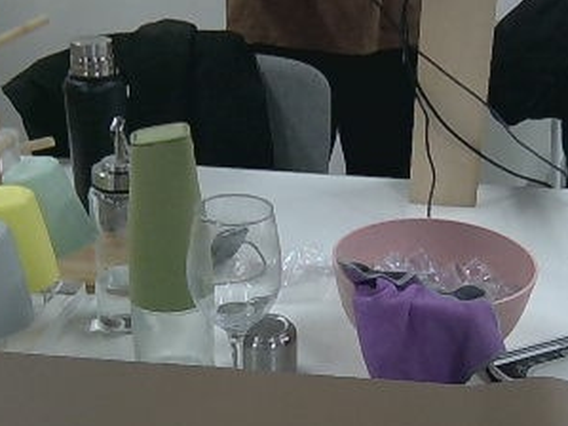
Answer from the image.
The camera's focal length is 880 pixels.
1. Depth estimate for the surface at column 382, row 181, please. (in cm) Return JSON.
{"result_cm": 129.7}
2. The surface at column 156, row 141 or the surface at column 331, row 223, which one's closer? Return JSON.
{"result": "surface at column 156, row 141"}
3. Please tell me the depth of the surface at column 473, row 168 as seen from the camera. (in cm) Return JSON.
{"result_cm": 118.2}
